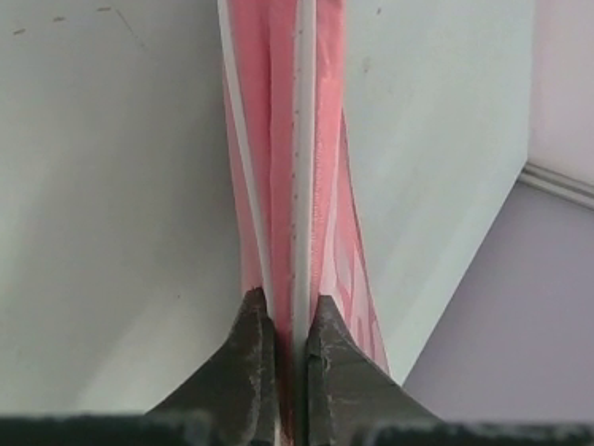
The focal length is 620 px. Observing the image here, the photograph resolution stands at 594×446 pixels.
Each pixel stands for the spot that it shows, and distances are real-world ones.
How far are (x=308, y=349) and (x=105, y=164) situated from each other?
0.177m

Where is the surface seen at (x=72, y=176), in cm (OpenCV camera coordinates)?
(-8.9, -1.8, 24.5)

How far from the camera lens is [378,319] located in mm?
625

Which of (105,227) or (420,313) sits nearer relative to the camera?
(105,227)

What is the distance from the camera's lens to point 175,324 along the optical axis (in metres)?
0.342

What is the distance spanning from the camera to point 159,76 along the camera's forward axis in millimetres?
262

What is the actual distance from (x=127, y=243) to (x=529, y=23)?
54.6 centimetres

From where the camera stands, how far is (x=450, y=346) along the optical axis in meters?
0.926

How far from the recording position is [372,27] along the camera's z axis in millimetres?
389

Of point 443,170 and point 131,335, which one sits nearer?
point 131,335

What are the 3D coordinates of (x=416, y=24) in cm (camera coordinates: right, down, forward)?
(8.4, -14.0, 44.0)

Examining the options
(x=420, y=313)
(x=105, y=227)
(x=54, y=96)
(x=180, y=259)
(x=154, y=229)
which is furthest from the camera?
(x=420, y=313)

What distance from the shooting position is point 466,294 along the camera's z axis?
0.952 meters

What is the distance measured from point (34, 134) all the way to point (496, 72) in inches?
20.60

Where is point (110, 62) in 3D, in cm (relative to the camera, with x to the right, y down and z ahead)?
(-7.2, -6.1, 23.8)

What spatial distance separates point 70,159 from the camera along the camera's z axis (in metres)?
0.241

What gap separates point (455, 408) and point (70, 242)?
754 mm

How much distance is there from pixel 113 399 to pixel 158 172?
12.7cm

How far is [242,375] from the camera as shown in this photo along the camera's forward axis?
3.72 inches

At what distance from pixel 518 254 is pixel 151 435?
0.984 metres

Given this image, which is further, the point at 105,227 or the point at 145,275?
the point at 145,275

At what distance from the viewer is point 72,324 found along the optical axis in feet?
0.911

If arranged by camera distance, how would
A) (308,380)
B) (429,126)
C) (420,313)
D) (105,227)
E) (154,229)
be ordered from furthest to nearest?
1. (420,313)
2. (429,126)
3. (154,229)
4. (105,227)
5. (308,380)
